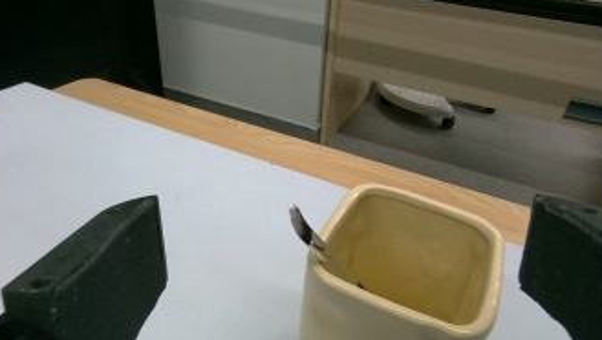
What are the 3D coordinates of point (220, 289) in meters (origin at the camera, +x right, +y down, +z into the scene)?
(-0.059, 0.088, 0.290)

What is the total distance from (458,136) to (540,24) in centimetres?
72.9

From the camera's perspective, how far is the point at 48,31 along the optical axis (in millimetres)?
1247

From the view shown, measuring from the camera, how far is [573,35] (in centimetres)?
108.6

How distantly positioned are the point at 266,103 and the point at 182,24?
47.6 centimetres

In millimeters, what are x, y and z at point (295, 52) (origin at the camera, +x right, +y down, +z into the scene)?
(-20, -441, 1510)

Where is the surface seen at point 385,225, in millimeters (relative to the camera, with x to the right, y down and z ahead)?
(49, 33, 232)

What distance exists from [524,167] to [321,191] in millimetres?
1507

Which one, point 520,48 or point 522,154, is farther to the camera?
point 522,154

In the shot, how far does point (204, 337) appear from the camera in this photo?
0.256m

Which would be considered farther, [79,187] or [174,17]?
[174,17]

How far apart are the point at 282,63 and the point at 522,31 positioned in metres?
0.821

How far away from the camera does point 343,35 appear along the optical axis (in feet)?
4.635

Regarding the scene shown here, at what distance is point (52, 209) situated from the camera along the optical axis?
0.355m

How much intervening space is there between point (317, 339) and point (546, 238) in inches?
5.03

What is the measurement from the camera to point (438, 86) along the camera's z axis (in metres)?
1.345

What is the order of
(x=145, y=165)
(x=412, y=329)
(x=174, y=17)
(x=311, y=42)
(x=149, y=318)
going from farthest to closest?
(x=174, y=17) > (x=311, y=42) > (x=145, y=165) > (x=149, y=318) > (x=412, y=329)

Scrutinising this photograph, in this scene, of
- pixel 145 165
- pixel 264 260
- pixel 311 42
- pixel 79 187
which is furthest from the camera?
pixel 311 42

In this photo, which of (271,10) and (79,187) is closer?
(79,187)

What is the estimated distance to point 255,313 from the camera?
10.78 inches

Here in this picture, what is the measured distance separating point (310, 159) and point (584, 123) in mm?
1117

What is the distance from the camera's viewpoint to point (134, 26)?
1477 mm

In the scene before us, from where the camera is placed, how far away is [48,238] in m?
0.324
